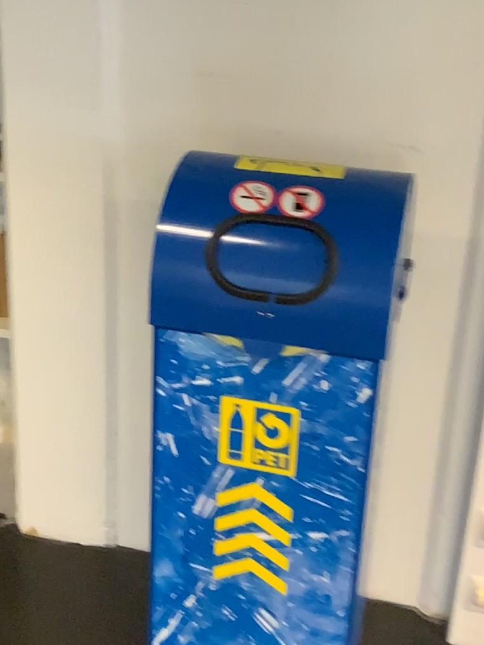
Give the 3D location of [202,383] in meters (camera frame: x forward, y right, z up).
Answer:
(1.63, -0.06, -0.10)

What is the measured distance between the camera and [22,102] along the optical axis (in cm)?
198

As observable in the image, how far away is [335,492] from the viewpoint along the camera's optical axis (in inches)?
65.6

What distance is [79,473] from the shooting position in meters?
2.34

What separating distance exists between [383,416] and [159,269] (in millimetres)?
755

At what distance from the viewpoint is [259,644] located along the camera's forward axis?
1.83m

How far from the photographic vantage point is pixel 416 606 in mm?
2284

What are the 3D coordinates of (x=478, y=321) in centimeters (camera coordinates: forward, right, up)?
(198, 45, 0)

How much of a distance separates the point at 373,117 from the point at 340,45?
146 mm

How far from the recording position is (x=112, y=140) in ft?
6.52

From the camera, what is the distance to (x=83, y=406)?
226 cm

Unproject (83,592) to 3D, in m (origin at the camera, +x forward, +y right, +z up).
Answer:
(2.29, -0.35, -0.60)

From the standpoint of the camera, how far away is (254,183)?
1.57 m

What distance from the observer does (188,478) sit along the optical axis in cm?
172
